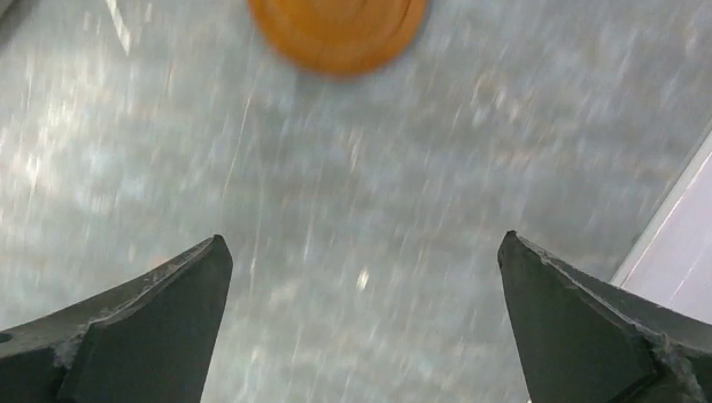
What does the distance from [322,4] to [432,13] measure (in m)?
0.07

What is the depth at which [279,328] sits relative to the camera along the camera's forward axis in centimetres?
32.5

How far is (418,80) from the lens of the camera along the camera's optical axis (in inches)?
12.46

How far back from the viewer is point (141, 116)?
0.984ft

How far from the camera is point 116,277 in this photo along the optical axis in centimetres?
30.9

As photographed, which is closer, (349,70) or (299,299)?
(349,70)

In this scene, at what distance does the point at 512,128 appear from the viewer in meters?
0.33

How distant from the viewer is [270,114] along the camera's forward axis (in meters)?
0.31

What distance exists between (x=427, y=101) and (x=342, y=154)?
0.213 feet

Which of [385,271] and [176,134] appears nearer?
[176,134]

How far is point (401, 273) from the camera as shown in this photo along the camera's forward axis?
33.0 centimetres

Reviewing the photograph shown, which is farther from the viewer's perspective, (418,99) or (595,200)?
(595,200)

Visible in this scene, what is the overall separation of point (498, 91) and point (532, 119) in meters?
0.03

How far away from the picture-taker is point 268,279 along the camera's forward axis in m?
0.32

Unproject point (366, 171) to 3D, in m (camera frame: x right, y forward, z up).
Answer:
(0.007, 0.319, 0.019)

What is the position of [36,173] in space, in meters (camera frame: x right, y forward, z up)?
(-0.189, 0.297, 0.016)

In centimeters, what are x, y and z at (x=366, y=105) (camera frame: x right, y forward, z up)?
(0.7, 31.4, 6.1)

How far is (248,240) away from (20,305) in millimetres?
141

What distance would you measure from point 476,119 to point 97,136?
0.23m

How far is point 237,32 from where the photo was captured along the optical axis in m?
0.30

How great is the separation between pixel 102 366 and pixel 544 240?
0.31 metres
